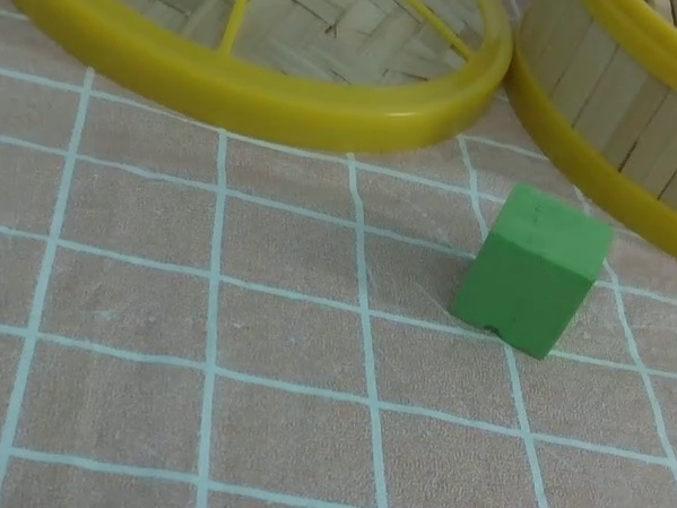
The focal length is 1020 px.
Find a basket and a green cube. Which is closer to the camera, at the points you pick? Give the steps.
Basket: at (335, 67), depth ≈ 36.8 cm
Green cube: at (530, 276), depth ≈ 30.7 cm
Depths: 30.7 < 36.8
Closer: green cube
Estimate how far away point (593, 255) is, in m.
0.31
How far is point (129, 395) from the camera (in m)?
0.26
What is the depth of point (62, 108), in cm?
33.6
